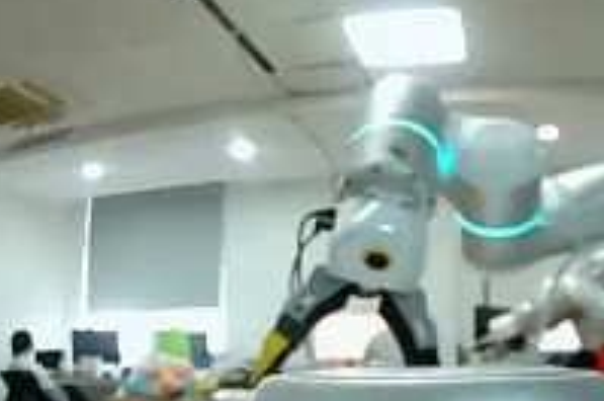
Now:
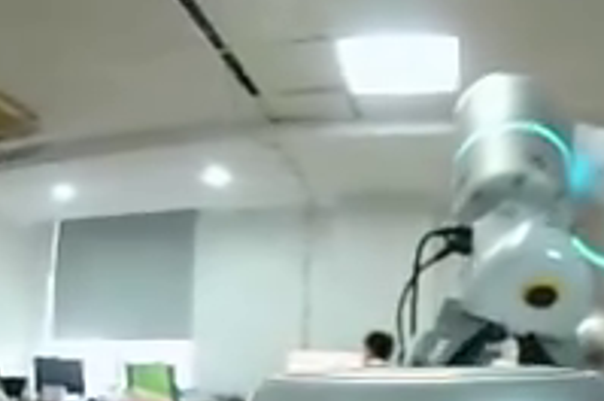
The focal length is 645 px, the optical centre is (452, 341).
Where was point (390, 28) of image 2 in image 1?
[392, 5]
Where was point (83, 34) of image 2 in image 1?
[100, 25]
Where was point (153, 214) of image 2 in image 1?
[181, 188]
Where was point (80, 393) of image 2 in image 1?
[116, 362]
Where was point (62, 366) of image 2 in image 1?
[97, 337]
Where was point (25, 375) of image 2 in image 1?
[62, 347]
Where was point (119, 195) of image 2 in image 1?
[147, 172]
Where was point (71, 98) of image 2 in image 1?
[94, 84]
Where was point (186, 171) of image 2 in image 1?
[210, 146]
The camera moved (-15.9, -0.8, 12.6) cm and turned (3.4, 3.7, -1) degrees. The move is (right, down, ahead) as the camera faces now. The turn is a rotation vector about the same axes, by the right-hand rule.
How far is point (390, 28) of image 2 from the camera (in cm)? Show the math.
Same point in image 1: (392, 5)
Lens distortion: too large to triangulate
Depth: about 280.8 cm
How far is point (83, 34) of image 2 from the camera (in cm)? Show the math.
Same point in image 1: (100, 25)
Lens distortion: too large to triangulate
Depth: about 247.1 cm
